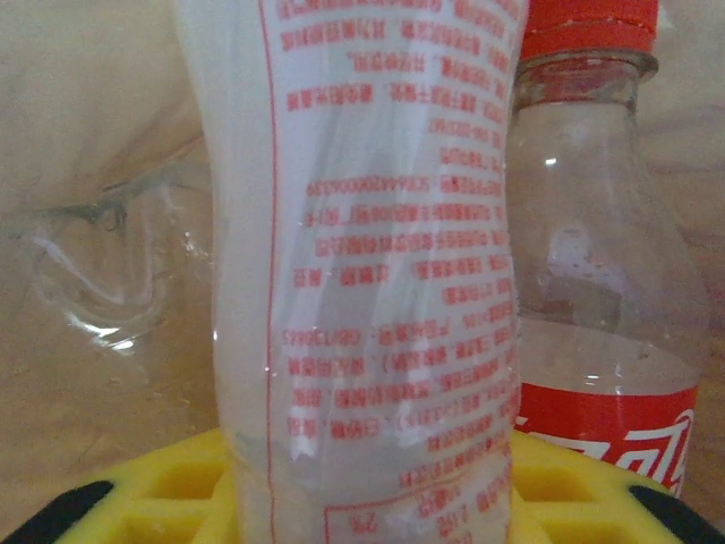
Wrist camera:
depth of the plastic bottle at (374, 262) = 61 mm
pixel (248, 448) depth = 65 mm
pixel (426, 407) vs pixel (658, 83) closest = pixel (426, 407)
pixel (281, 472) z-depth = 62 mm
